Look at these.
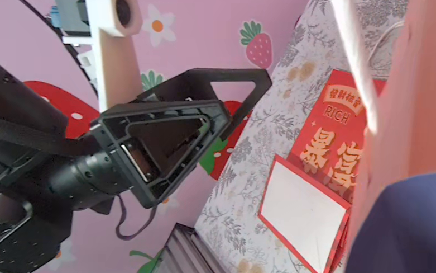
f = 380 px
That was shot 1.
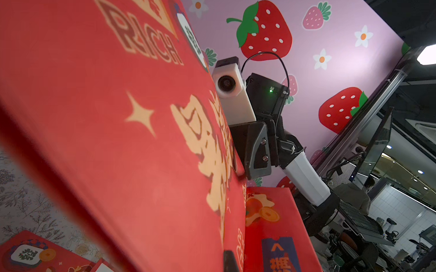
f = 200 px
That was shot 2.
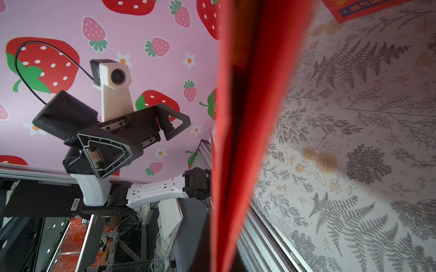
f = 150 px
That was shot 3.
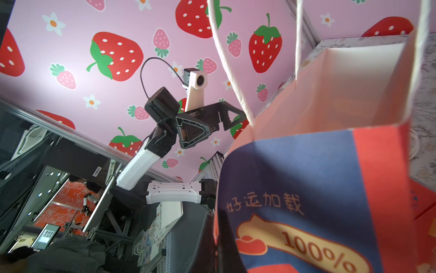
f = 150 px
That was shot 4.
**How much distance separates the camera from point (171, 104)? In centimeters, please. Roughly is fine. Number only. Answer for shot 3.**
71

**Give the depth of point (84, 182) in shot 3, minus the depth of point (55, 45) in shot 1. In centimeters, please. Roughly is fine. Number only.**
-34

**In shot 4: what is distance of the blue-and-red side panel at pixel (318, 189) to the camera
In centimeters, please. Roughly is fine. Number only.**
8

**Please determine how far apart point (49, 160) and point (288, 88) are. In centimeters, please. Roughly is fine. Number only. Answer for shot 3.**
92

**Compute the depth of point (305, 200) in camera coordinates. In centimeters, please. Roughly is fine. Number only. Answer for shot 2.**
46

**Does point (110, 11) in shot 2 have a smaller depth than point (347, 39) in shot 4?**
yes

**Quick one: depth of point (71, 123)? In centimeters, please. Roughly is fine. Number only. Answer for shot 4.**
68

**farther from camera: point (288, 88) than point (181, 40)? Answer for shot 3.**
no

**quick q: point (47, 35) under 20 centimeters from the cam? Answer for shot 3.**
no

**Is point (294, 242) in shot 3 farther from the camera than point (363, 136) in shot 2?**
no

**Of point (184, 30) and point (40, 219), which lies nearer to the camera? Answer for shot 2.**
point (184, 30)

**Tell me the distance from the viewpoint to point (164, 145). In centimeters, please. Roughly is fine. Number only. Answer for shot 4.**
40

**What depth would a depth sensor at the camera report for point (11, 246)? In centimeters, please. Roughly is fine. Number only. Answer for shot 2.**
39

